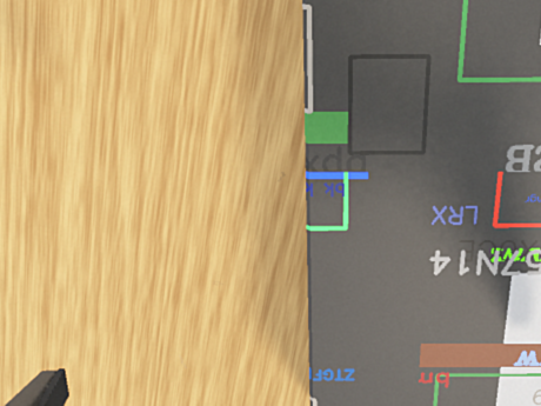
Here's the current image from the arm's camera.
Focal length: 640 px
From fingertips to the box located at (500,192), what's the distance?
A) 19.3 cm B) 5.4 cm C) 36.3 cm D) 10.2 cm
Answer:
B
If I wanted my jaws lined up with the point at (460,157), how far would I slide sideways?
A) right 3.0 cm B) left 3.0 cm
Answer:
A
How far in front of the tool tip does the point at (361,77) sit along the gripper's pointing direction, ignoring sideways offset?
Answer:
1.5 cm
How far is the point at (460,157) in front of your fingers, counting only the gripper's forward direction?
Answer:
1.5 cm
